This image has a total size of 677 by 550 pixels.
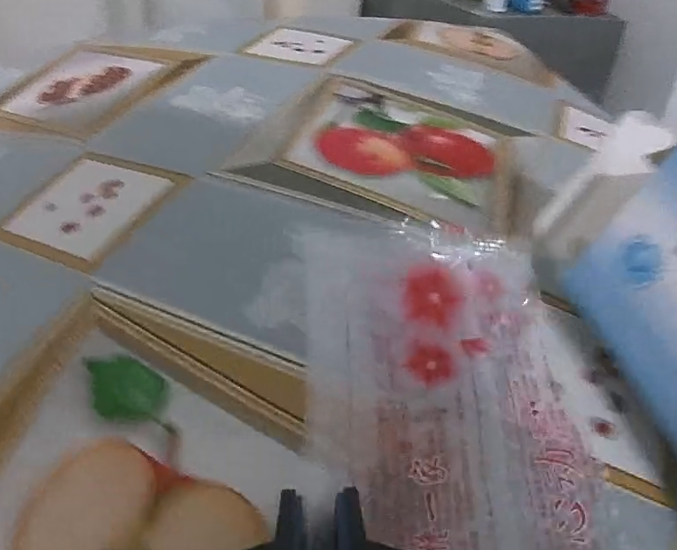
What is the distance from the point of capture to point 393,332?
16.7 centimetres

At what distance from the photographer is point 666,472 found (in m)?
0.138

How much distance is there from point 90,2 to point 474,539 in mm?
1048

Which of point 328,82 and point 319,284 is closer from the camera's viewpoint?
point 319,284

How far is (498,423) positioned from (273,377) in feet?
0.219

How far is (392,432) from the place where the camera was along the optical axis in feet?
0.463

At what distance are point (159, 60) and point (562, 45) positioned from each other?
0.862 metres

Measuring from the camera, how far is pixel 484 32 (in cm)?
43.1

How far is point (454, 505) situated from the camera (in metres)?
0.127

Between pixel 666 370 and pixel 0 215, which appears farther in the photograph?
pixel 0 215

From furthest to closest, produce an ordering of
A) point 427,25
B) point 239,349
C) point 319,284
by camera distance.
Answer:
point 427,25 → point 319,284 → point 239,349

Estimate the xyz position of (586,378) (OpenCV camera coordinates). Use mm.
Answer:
(82, 31, 163)

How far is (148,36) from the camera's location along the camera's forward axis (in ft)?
1.250

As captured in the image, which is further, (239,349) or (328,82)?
(328,82)

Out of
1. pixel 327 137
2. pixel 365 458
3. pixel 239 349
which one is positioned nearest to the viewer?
pixel 365 458

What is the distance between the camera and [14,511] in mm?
115

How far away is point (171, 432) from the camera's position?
13.8 centimetres

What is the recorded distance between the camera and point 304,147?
24.9 cm

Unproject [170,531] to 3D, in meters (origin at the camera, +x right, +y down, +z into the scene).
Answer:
(-0.042, 0.062, 0.117)

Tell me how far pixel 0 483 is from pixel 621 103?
1435 mm

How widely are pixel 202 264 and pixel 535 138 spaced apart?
201 mm

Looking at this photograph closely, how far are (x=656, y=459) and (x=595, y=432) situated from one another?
0.078 feet

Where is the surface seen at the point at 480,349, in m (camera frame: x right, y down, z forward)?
(0.045, 0.022, 0.165)
